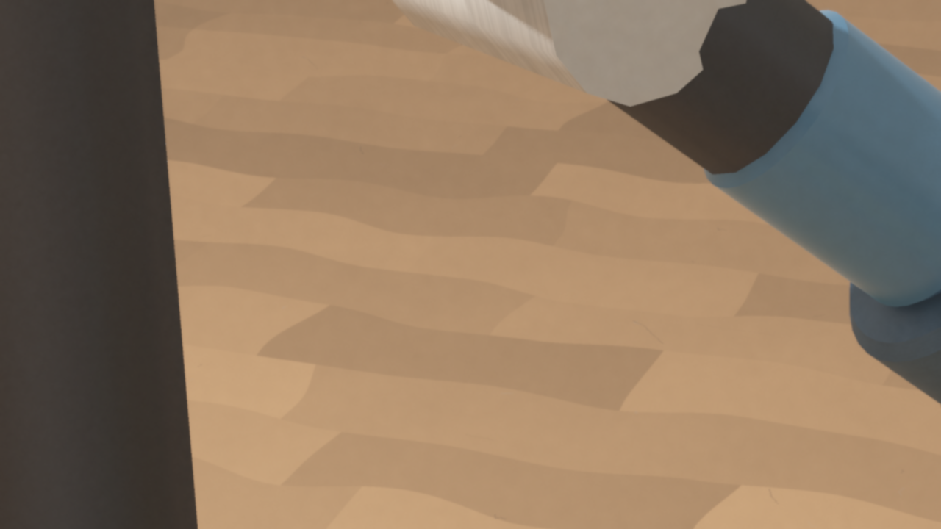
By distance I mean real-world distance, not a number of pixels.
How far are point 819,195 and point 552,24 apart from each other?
95 millimetres

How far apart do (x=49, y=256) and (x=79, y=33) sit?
0.038 meters

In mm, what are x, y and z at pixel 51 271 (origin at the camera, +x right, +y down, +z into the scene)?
(-70, 1, 401)

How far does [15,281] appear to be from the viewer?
1.314 feet

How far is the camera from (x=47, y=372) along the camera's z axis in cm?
40.8

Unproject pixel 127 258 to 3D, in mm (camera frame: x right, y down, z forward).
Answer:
(-58, -1, 409)

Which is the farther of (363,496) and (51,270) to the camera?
(363,496)

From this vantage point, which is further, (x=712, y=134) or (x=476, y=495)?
(x=476, y=495)

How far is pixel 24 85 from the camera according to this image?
388 millimetres

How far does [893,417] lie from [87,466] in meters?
0.662

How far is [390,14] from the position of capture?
1593 mm

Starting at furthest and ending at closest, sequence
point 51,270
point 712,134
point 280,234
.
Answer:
point 280,234
point 712,134
point 51,270

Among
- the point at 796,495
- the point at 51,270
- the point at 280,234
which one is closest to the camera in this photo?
the point at 51,270

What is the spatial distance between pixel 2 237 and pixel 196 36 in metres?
1.174

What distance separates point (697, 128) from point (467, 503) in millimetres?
387

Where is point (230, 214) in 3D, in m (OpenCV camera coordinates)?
(-0.126, -0.026, 1.267)

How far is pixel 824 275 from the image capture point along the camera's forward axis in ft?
3.849

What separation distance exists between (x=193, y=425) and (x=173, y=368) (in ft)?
2.026

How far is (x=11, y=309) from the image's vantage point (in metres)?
0.403

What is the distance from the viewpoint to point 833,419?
1030mm

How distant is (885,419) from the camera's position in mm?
1029

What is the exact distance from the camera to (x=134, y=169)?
405 mm

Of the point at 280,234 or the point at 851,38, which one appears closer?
the point at 851,38
